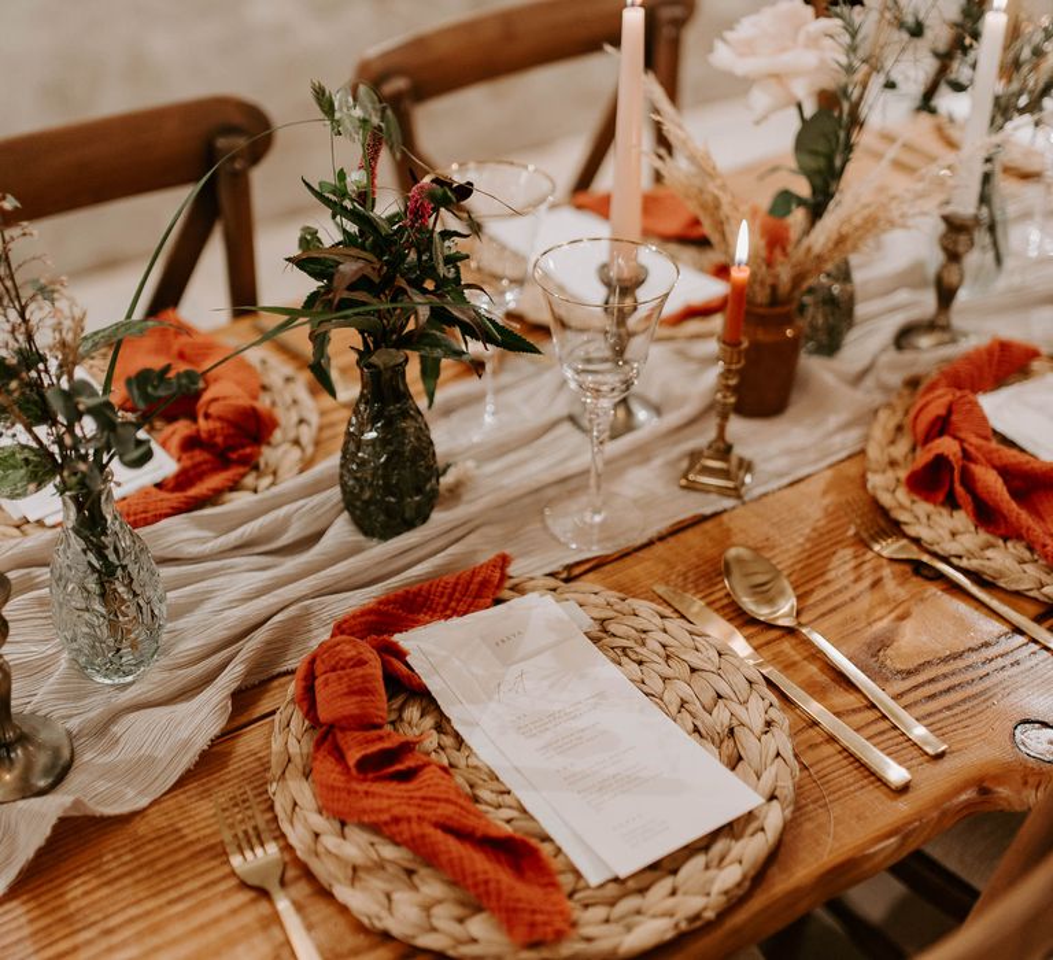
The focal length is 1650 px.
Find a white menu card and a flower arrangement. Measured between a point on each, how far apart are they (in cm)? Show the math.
White menu card: at (575, 737), depth: about 105.0 cm
Flower arrangement: at (387, 255), depth: about 109.8 cm
Difference across the image: about 33.7 cm
Depth difference = 109.8 - 105.0 = 4.8 cm
Distance = sqrt(difference across the image^2 + depth difference^2) = sqrt(33.7^2 + 4.8^2) = 34.0 cm
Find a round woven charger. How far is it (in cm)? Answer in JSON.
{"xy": [616, 903], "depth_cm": 95.6}
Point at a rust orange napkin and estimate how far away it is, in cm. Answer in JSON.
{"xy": [403, 771], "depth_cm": 101.7}
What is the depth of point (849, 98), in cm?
135.4
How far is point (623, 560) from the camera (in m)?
1.245
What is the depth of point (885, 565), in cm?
123.2
